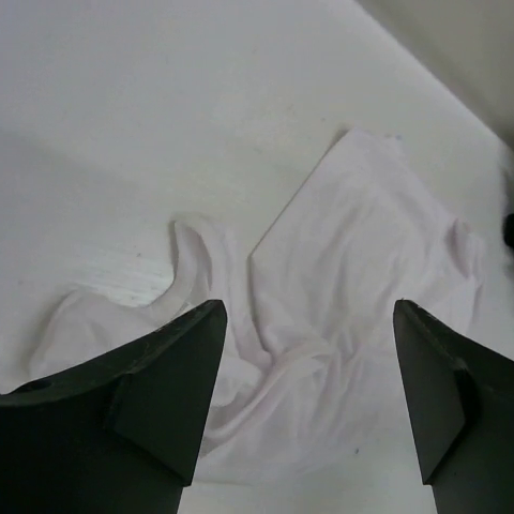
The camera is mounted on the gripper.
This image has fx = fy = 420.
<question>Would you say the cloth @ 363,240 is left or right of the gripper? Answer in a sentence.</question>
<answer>To reach the cloth @ 363,240, the hand has to go right.</answer>
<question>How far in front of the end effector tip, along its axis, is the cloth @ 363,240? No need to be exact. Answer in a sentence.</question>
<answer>The cloth @ 363,240 lies ahead of the gripper tips, along the gripper axis, by 0.21 meters.</answer>
